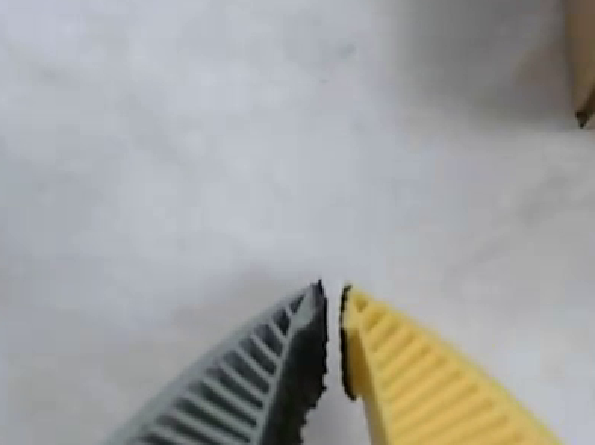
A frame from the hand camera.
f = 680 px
(1) For this image, determine the depth of point (x=186, y=323). I need it in centimeters.
Solution: From where the picture was taken, point (x=186, y=323) is about 16cm away.
(2) What's the camera's distance to point (x=100, y=297) in centimeters?
Solution: The distance from the camera to point (x=100, y=297) is 16cm.
(3) So how much further back is point (x=20, y=103) than point (x=526, y=28), then in centimeters?
Solution: In this image, point (x=20, y=103) is behind point (x=526, y=28) by roughly 3cm.
